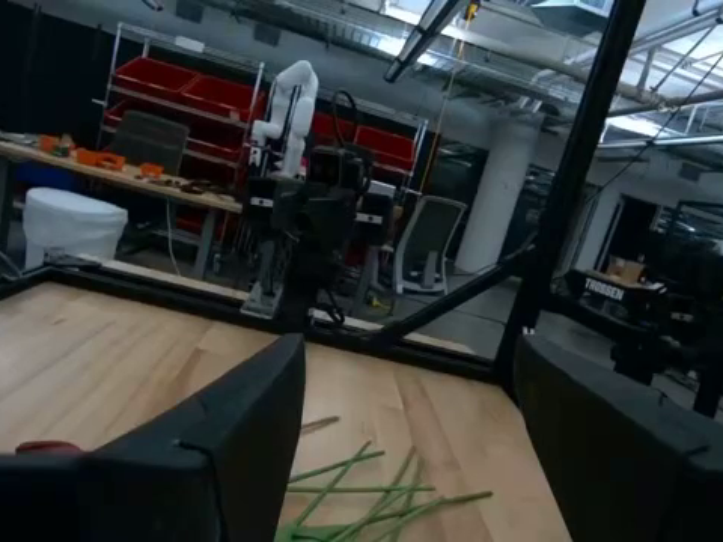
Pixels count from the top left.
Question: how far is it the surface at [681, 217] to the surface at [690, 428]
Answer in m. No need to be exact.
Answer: 5.24 meters.

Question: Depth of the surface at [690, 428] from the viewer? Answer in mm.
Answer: 64 millimeters.

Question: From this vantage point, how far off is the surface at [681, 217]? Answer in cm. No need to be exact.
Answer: 440 centimeters.

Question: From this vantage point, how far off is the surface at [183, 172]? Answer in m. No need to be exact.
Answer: 3.56 meters.

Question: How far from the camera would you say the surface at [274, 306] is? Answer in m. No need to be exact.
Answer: 0.80 meters.

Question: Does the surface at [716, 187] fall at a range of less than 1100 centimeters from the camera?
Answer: Yes.

